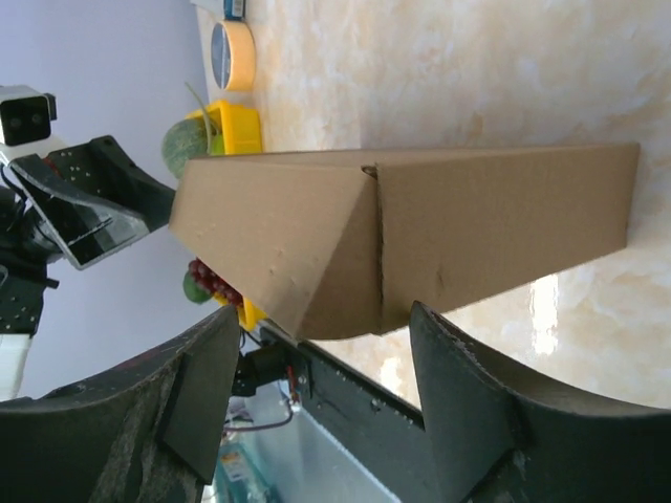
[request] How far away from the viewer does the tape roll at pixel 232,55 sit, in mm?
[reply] 598 mm.
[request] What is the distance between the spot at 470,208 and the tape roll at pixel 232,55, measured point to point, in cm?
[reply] 56.1 cm.
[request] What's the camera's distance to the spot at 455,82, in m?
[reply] 0.317 m.
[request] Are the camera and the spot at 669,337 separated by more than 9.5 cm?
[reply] Yes.
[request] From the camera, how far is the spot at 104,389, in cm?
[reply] 7.3 cm.
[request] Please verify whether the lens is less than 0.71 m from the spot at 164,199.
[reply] Yes.
